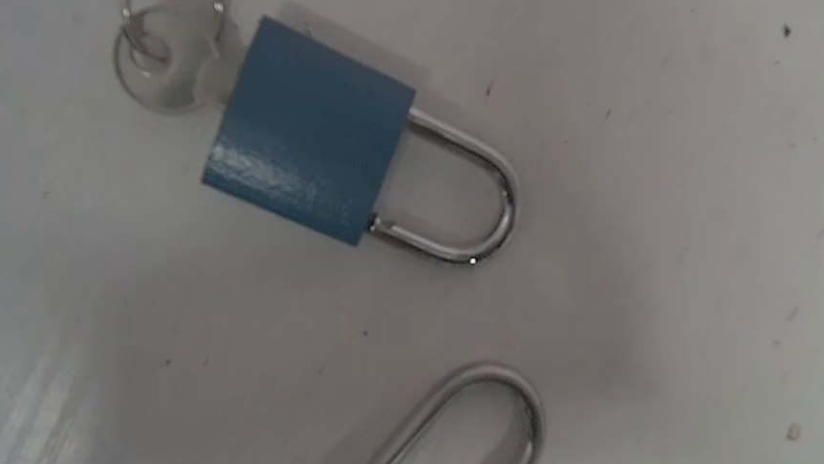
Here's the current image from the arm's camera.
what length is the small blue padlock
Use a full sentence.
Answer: The length of the small blue padlock is about 50 mm.
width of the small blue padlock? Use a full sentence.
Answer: The span of the small blue padlock from edge to edge is 25 mm.
